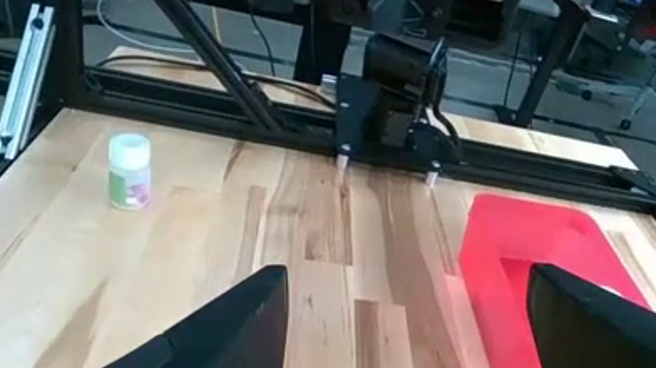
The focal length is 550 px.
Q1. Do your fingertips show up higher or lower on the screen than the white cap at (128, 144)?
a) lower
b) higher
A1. a

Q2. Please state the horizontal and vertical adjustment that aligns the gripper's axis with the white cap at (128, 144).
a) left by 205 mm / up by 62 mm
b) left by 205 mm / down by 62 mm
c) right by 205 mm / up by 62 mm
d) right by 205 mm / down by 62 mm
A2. b

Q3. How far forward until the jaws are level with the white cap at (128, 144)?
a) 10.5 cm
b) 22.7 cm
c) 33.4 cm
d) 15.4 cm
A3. c

